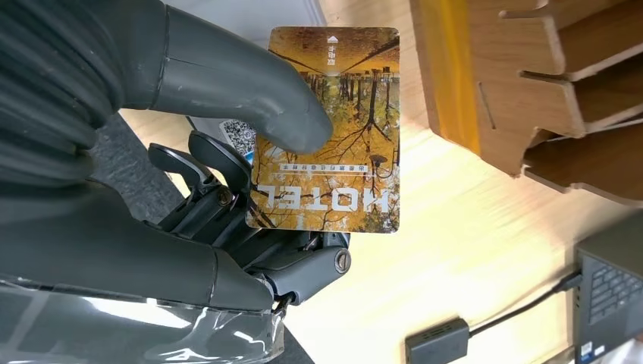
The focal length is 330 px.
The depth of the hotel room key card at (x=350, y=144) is 12 cm.
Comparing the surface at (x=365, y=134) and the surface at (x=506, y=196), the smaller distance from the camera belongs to the surface at (x=365, y=134).
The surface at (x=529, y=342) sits 43 cm from the camera.
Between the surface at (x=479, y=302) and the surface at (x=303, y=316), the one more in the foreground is the surface at (x=303, y=316).
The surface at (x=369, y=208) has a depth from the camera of 12 cm.
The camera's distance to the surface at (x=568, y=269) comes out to 37 cm.
